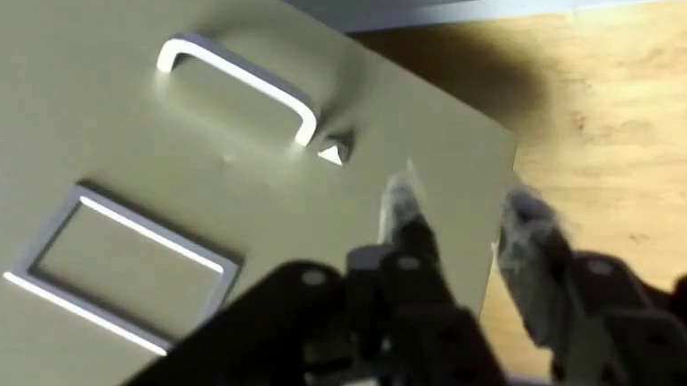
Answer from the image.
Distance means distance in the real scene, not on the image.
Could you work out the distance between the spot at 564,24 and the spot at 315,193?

13.1 in

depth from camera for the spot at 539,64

25.3 in

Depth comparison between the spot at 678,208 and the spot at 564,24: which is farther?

the spot at 678,208

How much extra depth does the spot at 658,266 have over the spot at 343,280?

26.3 in

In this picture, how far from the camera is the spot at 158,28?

15.6 in

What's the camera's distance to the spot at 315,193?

15.8 in

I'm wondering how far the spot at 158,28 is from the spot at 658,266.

25.8 in

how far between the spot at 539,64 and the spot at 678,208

9.1 in

